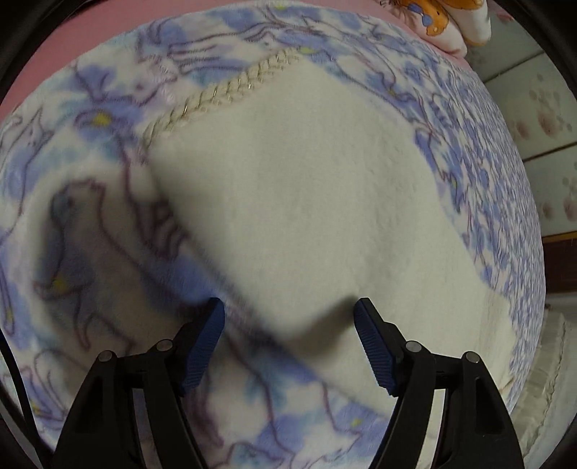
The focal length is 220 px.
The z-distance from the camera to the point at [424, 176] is 17 cm.
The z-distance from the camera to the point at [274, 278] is 11 cm.
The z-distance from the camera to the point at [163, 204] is 10 cm.
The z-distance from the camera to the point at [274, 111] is 12 cm.
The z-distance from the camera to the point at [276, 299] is 11 cm.
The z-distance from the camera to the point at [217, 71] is 11 cm.
